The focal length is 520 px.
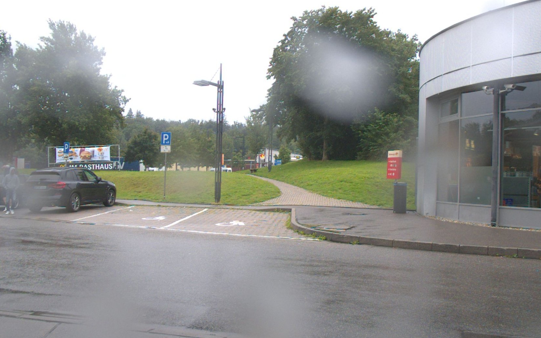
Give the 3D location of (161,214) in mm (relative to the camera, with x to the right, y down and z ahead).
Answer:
(-3946, 1559, 18941)

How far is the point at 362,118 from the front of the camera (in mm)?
44899

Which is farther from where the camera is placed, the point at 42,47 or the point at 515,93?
the point at 42,47

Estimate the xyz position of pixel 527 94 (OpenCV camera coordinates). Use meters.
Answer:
(7.63, -2.11, 15.70)

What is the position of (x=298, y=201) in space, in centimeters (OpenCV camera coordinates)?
(119, 131, 2244)

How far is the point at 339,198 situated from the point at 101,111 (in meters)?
35.5

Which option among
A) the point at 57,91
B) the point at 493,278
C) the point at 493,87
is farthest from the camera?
the point at 57,91

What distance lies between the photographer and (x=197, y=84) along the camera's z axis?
21.9 metres

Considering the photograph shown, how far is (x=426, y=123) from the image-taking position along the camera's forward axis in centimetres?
1704

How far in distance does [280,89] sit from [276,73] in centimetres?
124

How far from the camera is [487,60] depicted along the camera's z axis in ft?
46.1

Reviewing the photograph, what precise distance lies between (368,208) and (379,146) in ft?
76.1

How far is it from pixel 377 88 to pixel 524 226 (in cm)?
3843

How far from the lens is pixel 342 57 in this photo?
137 ft

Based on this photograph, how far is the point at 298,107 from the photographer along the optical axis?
4704 centimetres

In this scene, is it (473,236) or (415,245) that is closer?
(415,245)

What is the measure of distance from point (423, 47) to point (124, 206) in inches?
545

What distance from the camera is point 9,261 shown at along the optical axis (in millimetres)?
8807

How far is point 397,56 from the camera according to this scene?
138 feet

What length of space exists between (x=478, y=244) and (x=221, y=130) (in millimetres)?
14842

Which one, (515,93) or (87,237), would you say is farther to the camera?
(515,93)

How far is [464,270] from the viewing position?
8438 mm

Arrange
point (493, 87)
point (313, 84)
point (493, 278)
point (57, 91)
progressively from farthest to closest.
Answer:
point (57, 91) > point (313, 84) > point (493, 87) > point (493, 278)
